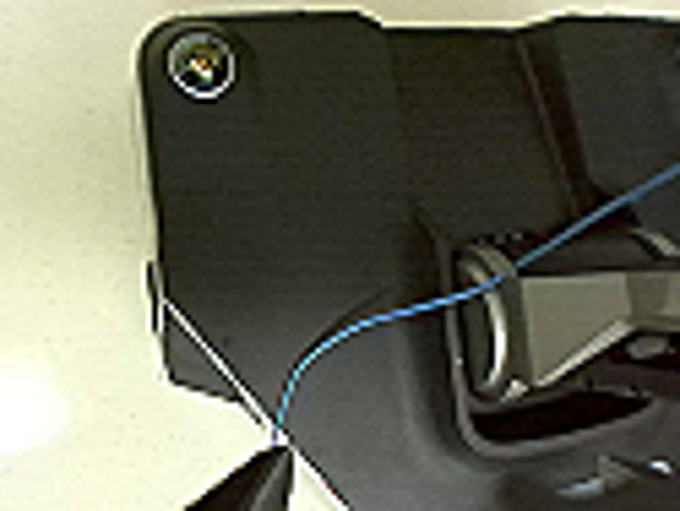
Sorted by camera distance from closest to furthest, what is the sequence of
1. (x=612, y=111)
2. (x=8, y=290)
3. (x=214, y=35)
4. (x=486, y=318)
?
(x=486, y=318), (x=214, y=35), (x=612, y=111), (x=8, y=290)

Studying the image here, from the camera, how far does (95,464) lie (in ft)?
2.142

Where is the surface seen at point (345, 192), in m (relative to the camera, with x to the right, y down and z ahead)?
(0.005, -0.055, 0.430)

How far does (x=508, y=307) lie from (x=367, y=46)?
0.898 feet

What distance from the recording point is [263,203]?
1.375ft

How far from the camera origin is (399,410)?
1.327ft

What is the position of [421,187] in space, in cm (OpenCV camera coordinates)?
(7.9, -6.6, 47.5)

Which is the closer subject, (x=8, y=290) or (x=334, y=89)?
(x=334, y=89)

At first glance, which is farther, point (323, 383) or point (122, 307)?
point (122, 307)

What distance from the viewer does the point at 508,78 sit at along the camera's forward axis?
53.5 centimetres

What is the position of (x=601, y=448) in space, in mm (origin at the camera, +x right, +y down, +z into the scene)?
(236, 175, 438)

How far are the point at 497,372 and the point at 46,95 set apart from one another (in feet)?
2.153

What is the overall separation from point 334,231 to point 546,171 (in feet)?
0.826

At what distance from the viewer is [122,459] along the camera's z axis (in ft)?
2.161

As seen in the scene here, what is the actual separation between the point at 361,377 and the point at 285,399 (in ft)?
0.208

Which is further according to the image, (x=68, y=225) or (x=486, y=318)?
(x=68, y=225)

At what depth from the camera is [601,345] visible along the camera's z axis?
0.309 meters

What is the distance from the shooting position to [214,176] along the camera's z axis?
1.365ft

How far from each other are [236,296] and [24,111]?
467 millimetres

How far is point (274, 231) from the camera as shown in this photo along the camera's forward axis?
1.366ft

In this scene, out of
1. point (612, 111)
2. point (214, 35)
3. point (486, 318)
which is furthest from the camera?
point (612, 111)

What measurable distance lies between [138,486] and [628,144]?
28.45 inches

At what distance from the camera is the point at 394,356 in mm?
410
